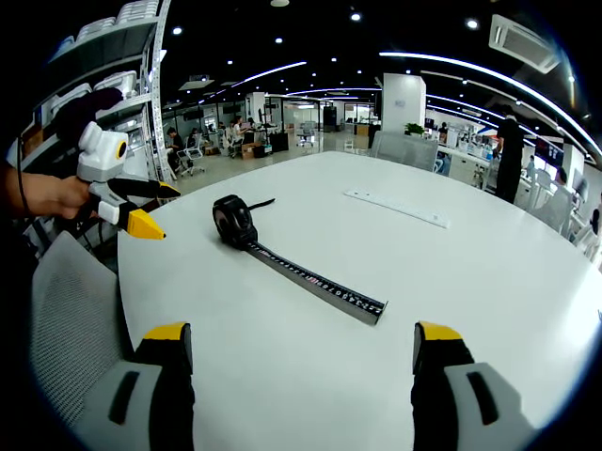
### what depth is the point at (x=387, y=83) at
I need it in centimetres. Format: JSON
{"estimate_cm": 391.9}

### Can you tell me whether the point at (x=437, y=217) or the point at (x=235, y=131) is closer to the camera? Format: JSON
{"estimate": "point at (x=437, y=217)"}

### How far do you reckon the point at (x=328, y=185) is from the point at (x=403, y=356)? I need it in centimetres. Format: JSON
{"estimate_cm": 52.1}

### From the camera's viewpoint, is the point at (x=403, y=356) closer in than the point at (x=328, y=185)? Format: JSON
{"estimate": true}

